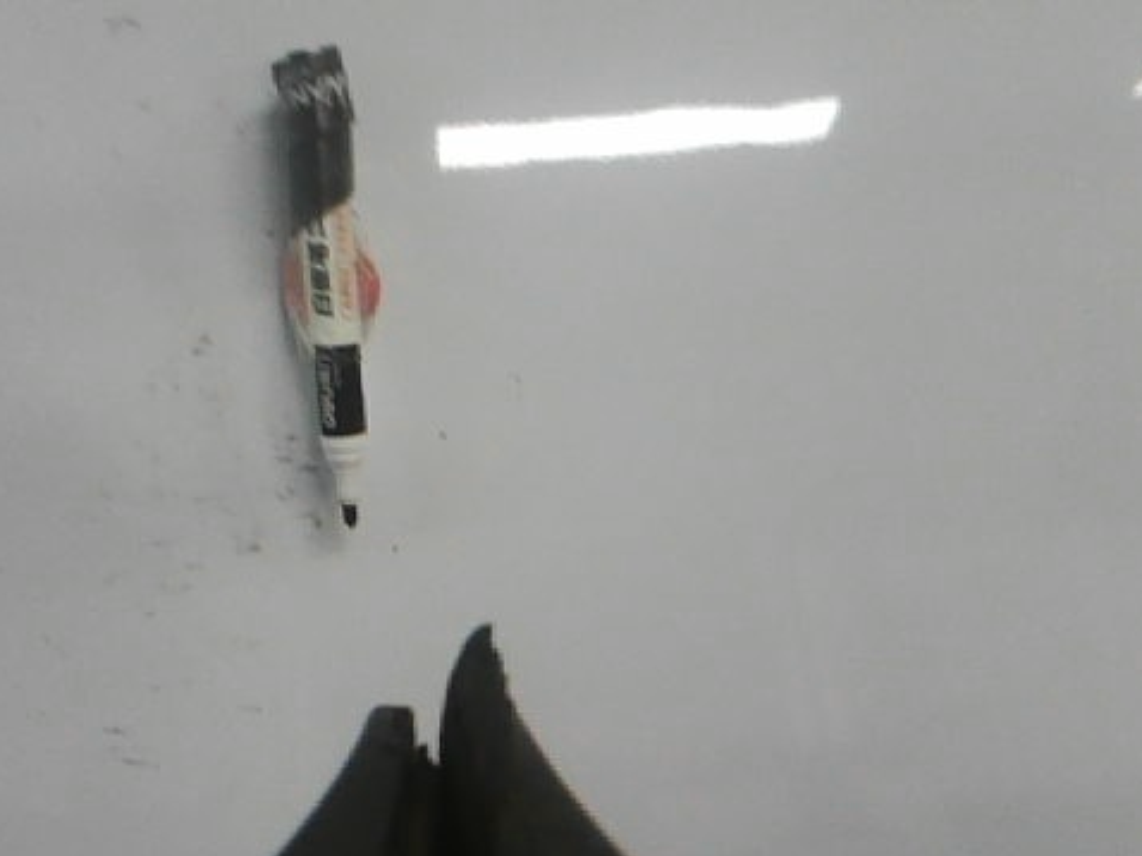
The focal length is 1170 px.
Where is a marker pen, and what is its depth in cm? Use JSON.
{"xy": [328, 268], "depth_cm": 34.3}
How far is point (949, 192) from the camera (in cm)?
37.3
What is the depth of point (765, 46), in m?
0.357
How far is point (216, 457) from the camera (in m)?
0.383
